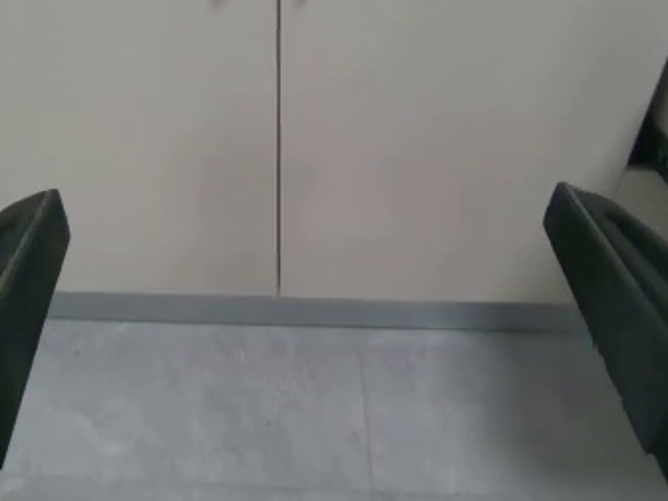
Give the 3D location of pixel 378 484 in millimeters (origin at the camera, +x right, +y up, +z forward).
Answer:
(56, -311, 880)

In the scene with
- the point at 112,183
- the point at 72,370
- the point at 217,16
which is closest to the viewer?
the point at 217,16

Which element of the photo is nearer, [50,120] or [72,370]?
[50,120]

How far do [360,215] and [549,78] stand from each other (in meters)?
0.276

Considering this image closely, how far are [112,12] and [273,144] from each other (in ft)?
0.773

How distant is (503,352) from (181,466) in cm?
52.8

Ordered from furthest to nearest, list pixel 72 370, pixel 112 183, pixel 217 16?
pixel 72 370, pixel 112 183, pixel 217 16

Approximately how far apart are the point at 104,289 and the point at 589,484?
72.1 centimetres

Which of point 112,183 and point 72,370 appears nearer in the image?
point 112,183

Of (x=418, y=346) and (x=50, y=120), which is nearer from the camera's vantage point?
(x=50, y=120)

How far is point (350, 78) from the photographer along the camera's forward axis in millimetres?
728

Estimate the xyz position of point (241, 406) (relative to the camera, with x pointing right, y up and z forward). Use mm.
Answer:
(-140, -231, 957)

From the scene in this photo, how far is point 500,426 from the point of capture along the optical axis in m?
0.961

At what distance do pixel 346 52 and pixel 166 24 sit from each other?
0.650 ft

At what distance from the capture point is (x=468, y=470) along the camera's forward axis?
2.968 ft

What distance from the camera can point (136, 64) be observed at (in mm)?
703

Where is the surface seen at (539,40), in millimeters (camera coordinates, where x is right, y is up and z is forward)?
(216, 224, 710)

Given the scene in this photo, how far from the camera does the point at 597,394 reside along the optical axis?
3.306ft

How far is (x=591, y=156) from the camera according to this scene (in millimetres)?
810

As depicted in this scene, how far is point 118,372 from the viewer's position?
98.4cm

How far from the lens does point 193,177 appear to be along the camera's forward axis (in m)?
0.809

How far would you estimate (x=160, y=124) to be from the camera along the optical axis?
2.474ft

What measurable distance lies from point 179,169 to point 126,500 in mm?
440
